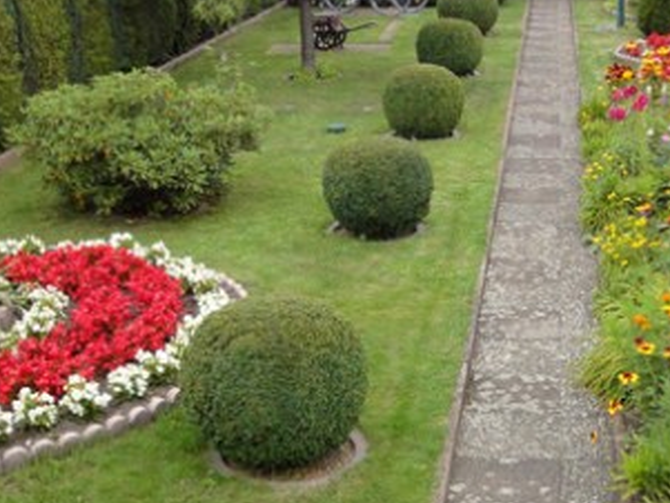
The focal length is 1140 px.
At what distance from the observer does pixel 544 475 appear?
256 inches

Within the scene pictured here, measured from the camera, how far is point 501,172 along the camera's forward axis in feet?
43.0

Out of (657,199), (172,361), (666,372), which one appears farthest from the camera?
(657,199)

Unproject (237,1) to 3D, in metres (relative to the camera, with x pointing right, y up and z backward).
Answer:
(-1.71, 4.55, -21.74)

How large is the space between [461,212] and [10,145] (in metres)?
5.78

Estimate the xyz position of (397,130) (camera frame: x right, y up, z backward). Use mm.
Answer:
(820, 1549, -14815)

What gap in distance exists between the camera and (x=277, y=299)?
22.3 feet

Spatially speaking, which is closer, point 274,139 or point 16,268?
point 16,268

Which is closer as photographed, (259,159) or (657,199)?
(657,199)

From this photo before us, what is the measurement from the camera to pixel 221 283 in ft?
30.7

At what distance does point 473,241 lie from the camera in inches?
424

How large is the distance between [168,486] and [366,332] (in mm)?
2448

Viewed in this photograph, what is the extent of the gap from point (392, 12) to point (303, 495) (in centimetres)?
2135

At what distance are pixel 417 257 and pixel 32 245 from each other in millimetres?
3218

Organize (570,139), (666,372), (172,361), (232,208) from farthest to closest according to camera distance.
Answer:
1. (570,139)
2. (232,208)
3. (172,361)
4. (666,372)

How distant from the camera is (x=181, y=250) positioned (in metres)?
10.8

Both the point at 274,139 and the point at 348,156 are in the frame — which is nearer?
the point at 348,156

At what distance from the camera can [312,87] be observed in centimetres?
1811

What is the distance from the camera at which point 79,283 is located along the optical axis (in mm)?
8841

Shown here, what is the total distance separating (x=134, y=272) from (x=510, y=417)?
3.27m

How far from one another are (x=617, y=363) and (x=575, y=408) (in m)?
0.40

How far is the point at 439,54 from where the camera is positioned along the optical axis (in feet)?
58.7

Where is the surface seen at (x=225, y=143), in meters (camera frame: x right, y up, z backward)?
(-1.05, 1.06, -11.81)
